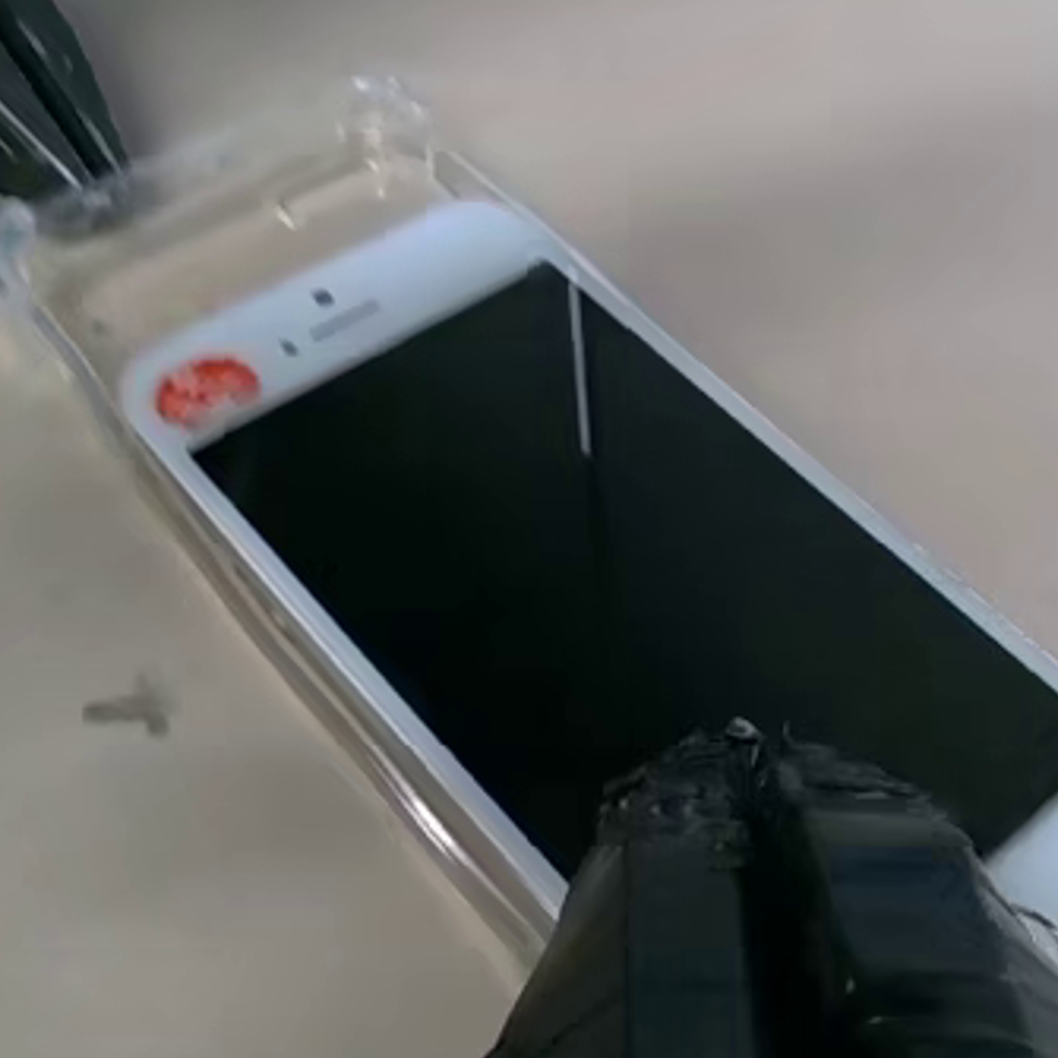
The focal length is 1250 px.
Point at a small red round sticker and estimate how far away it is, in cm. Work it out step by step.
Position in the image: (203, 386)
Endpoints: (160, 409), (251, 367)
Span in pixels = sqrt((251 - 160)^2 + (409 - 367)^2) = 100 px
Actual span: about 1.1 cm
Depth = focal length * actual span / span in pixels = 1250 * 1.1 / 100 = 13.8 cm
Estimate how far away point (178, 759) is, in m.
0.124
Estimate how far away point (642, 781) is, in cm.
9.3
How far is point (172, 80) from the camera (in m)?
0.161
